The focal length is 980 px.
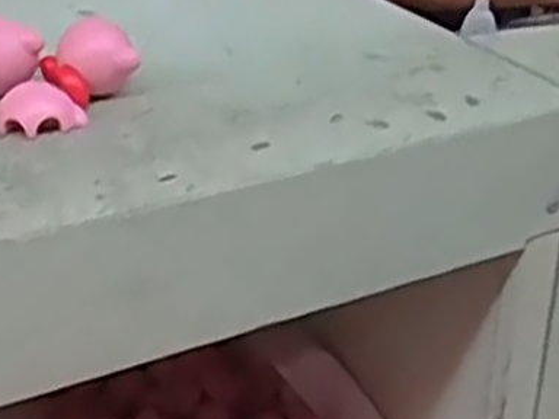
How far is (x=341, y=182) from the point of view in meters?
0.34

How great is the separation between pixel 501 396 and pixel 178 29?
0.23 metres

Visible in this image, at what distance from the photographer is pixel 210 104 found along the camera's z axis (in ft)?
1.25

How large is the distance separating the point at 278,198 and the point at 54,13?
21.5 cm

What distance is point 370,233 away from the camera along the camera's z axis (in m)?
0.36

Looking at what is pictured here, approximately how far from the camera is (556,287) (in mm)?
433

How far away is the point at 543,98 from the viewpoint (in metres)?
0.39

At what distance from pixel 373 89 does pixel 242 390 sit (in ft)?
0.94

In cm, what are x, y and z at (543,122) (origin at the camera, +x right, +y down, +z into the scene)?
(10.1, -3.3, 38.4)

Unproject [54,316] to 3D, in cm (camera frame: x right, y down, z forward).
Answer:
(-7.3, 3.5, 31.4)

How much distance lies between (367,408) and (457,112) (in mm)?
240

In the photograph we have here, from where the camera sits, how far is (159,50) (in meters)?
0.43

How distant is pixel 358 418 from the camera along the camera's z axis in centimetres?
56.1

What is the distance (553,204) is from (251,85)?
0.13 m

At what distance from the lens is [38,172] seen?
0.33 metres

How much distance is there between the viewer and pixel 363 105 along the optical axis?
376 millimetres

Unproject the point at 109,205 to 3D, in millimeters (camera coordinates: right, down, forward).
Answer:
(-54, -1, 313)

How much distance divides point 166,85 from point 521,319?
7.21 inches
